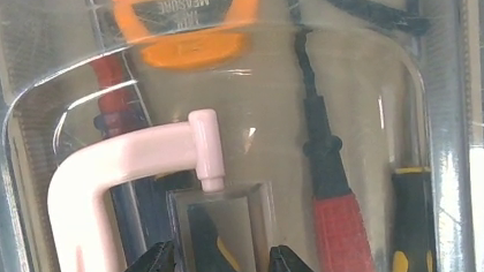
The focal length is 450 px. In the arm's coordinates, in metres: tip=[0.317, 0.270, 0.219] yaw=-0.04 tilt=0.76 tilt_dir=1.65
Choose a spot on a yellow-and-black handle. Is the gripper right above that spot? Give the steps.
Yellow-and-black handle: pixel (409, 251)
Going straight down, the gripper lands at: (219, 254)
Gap right in the picture ≈ 0.079 m
Gap up in the picture ≈ -0.013 m
Picture right, in the arm's axes = (cos(yaw), sin(yaw)) = (cos(-0.04), sin(-0.04)) = (0.999, -0.040)
Picture up, in the arm's axes = (-sin(yaw), cos(yaw)) = (0.040, 0.999)
Move = gap right × picture right + gap up × picture up = 0.079 × (0.999, -0.040) + (-0.013) × (0.040, 0.999) = (0.078, -0.016) m
New position = tip + move = (0.317, 0.270) + (0.078, -0.016) = (0.395, 0.254) m
Length of the move = √(0.078² + (-0.016)²) = 0.080 m
Lined up (within 0.02 m)? 0.080 ≥ 0.02, so no
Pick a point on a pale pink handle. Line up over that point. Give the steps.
Pale pink handle: pixel (82, 229)
Going straight down, the gripper lands at: (219, 254)
Gap right in the picture ≈ -0.045 m
Gap up in the picture ≈ 0.007 m
Picture right, in the arm's axes = (cos(yaw), sin(yaw)) = (cos(-0.04), sin(-0.04)) = (0.999, -0.040)
Picture up, in the arm's axes = (-sin(yaw), cos(yaw)) = (0.040, 0.999)
Move = gap right × picture right + gap up × picture up = -0.045 × (0.999, -0.040) + 0.007 × (0.040, 0.999) = (-0.045, 0.009) m
New position = tip + move = (0.317, 0.270) + (-0.045, 0.009) = (0.272, 0.279) m
Length of the move = √((-0.045)² + 0.009²) = 0.046 m
Lined up before moving (within 0.02 m)? 0.046 ≥ 0.02, so no
